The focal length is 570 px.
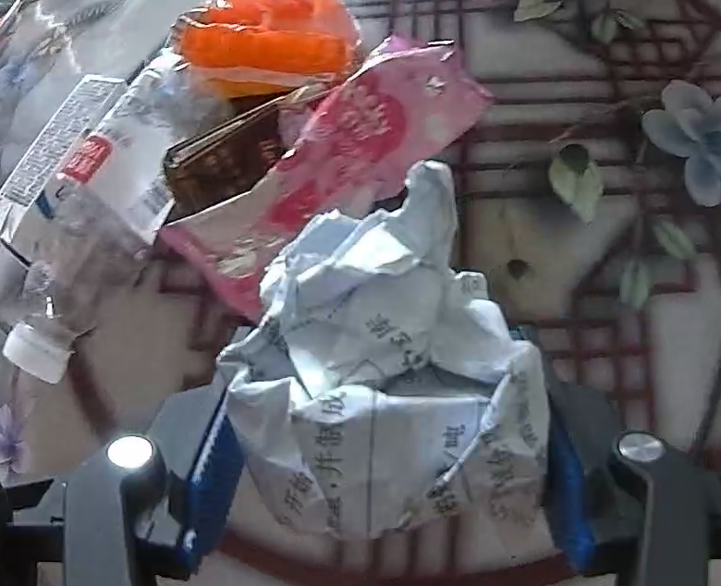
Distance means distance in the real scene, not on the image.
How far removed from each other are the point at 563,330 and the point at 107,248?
0.705 feet

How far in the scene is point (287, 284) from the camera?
9.5cm

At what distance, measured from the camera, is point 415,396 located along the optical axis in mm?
86

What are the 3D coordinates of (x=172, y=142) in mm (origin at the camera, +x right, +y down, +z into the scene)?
(-91, -69, 254)

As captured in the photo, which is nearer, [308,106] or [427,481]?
[427,481]

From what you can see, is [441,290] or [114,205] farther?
[114,205]

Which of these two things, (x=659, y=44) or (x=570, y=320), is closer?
(x=570, y=320)

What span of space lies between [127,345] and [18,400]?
0.08 m

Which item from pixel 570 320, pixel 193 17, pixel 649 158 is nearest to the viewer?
pixel 570 320

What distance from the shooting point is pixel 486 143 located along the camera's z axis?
271 mm

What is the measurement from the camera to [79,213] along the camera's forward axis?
0.791ft

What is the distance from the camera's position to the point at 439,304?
0.296ft

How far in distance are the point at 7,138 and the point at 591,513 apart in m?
0.45

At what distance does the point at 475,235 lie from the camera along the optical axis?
0.828 feet

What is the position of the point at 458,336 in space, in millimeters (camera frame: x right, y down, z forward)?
(15, 7, 90)

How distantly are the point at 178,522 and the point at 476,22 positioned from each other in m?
0.32

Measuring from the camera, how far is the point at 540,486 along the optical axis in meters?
0.09

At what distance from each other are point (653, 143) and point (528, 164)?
0.219ft

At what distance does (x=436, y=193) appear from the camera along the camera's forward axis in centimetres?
9.3

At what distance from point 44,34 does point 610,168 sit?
1.583ft

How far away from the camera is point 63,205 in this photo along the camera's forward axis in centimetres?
24.3

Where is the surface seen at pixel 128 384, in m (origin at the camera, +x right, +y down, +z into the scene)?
(-0.111, 0.048, 0.258)

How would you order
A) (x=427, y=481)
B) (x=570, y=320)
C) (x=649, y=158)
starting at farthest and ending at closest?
(x=649, y=158) > (x=570, y=320) > (x=427, y=481)
